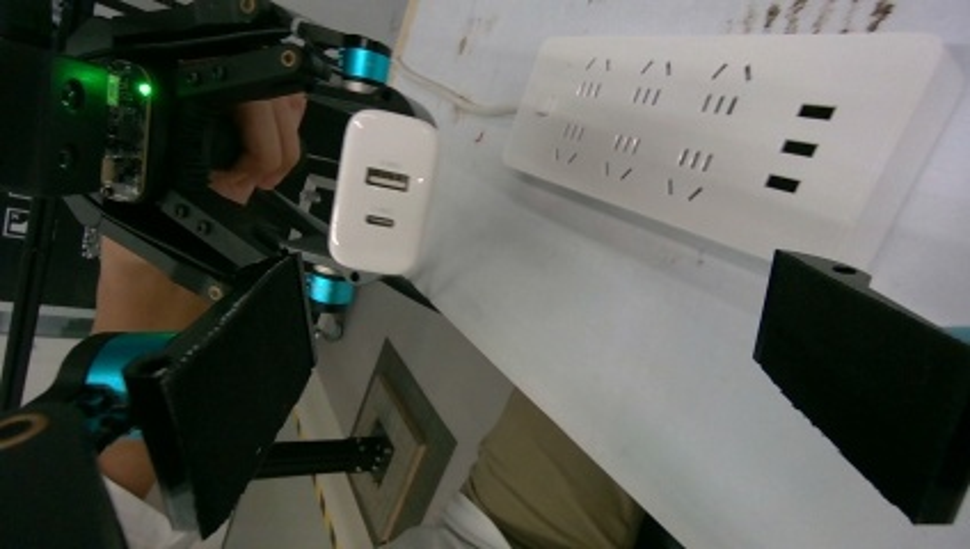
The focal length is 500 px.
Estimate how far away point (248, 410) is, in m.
0.08
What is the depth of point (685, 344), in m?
0.24
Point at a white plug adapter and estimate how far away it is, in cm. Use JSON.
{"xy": [390, 156], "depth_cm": 14.5}
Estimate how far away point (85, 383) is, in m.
0.07
